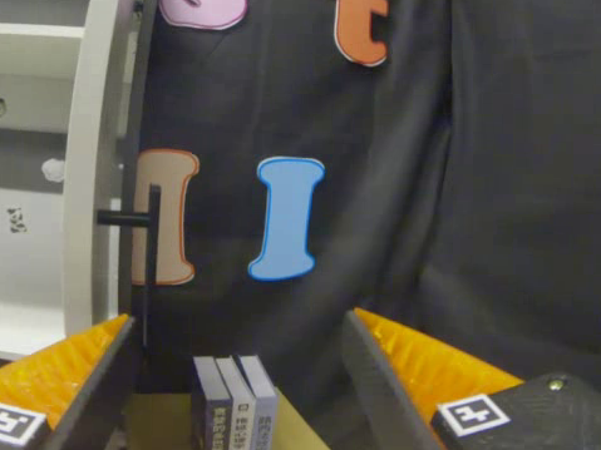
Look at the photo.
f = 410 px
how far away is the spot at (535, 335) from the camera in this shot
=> About 725 millimeters
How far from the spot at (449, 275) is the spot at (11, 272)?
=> About 948 millimeters
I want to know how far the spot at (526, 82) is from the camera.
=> About 746 millimeters
